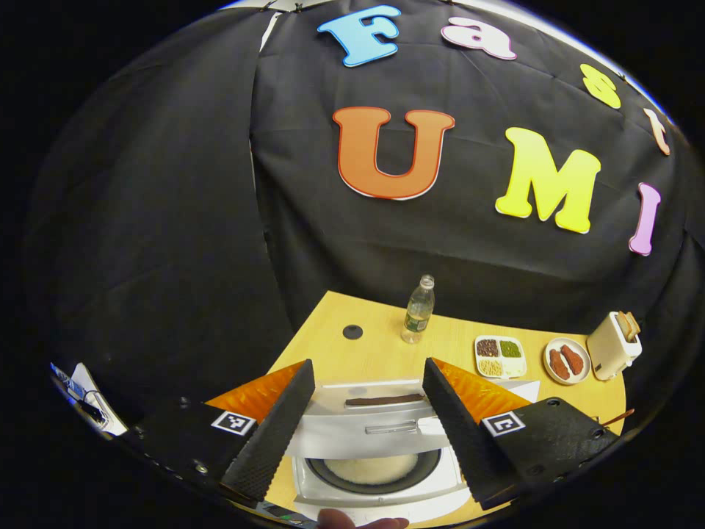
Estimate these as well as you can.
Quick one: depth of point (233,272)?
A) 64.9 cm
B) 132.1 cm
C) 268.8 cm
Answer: A
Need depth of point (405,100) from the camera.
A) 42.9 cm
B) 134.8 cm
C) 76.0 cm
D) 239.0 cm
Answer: A
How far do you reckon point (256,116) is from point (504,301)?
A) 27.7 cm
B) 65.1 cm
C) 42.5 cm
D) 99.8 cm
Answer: D
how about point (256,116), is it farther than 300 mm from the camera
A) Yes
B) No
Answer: A
